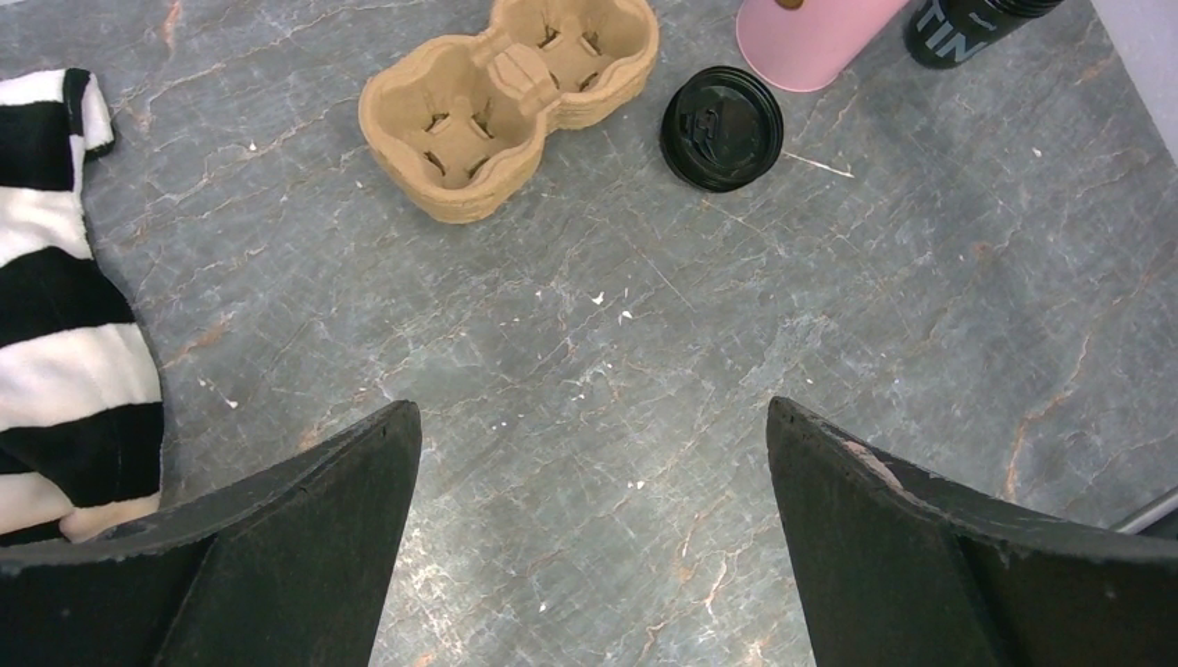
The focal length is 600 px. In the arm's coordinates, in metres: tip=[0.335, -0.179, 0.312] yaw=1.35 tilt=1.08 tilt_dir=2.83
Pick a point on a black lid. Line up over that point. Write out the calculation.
Black lid: at (721, 132)
Spot straight below the gripper: (527, 438)
Gap right in the image ≈ 0.147 m
Gap up in the image ≈ 0.236 m
Image right, in the arm's axes = (cos(yaw), sin(yaw)) = (cos(1.35), sin(1.35)) = (0.219, 0.976)
Image up, in the arm's axes = (-sin(yaw), cos(yaw)) = (-0.976, 0.219)
Move = gap right × image right + gap up × image up = 0.147 × (0.219, 0.976) + 0.236 × (-0.976, 0.219) = (-0.198, 0.195) m
Target = tip + move = (0.335, -0.179) + (-0.198, 0.195) = (0.137, 0.016) m
Distance to move = √((-0.198)² + 0.195²) = 0.278 m
Lined up to begin with (within 0.02 m)? 0.278 ≥ 0.02, so no
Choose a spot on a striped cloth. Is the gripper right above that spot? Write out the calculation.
Striped cloth: at (79, 378)
Spot straight below the gripper: (527, 438)
Gap right in the image ≈ -0.269 m
Gap up in the image ≈ 0.035 m
Image right, in the arm's axes = (cos(yaw), sin(yaw)) = (cos(1.35), sin(1.35)) = (0.219, 0.976)
Image up, in the arm's axes = (-sin(yaw), cos(yaw)) = (-0.976, 0.219)
Move = gap right × image right + gap up × image up = -0.269 × (0.219, 0.976) + 0.035 × (-0.976, 0.219) = (-0.093, -0.255) m
Target = tip + move = (0.335, -0.179) + (-0.093, -0.255) = (0.242, -0.434) m
Distance to move = √((-0.093)² + (-0.255)²) = 0.271 m
Lined up (within 0.02 m)? 0.271 ≥ 0.02, so no
